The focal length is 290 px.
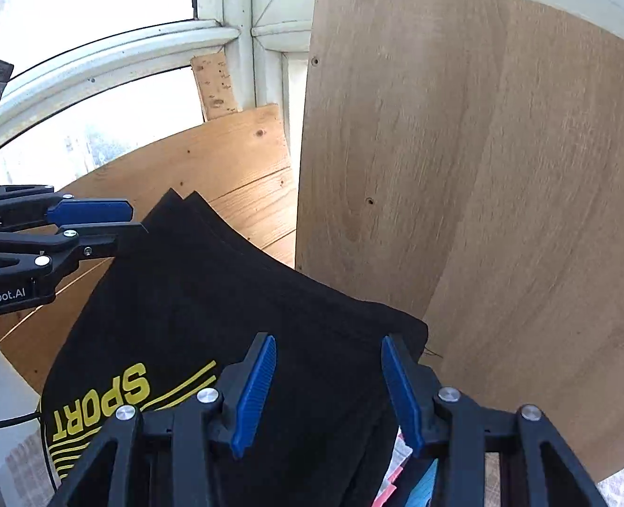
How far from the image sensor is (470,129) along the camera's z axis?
0.174 meters

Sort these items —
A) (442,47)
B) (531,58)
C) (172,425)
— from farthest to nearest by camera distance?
(442,47) → (531,58) → (172,425)

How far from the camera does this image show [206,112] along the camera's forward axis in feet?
0.979

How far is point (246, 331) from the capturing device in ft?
0.517

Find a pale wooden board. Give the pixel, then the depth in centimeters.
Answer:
(515, 186), 16.8 centimeters

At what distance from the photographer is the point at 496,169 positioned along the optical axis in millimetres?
173

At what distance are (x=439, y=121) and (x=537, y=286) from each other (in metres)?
0.152

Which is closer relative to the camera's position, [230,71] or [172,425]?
[172,425]

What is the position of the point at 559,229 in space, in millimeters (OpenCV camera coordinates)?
(179, -20, 154)

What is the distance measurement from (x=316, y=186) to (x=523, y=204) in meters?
0.198

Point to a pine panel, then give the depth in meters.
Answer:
[214,163], 0.310 meters

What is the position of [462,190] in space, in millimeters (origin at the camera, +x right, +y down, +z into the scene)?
(115, -50, 199)

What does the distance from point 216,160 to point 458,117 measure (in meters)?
0.255

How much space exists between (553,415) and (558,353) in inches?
3.73

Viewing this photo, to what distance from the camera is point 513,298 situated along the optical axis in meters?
0.200

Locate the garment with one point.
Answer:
(214, 309)

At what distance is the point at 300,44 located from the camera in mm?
273

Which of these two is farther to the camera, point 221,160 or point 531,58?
point 221,160

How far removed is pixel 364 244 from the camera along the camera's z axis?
0.287 metres

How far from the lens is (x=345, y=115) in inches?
9.37
